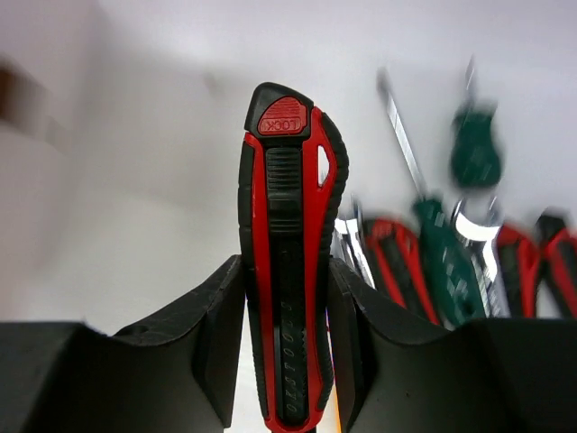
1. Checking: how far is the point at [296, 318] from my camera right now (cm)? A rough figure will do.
It's roughly 13 centimeters from the lens.
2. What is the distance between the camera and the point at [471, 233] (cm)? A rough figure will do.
27 centimeters from the camera.
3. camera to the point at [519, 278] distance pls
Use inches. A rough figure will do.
About 10 inches.
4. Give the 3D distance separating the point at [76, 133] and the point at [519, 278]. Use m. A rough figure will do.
It comes to 0.41 meters.
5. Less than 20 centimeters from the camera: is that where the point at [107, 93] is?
no
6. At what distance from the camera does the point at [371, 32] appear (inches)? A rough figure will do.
12 inches from the camera.
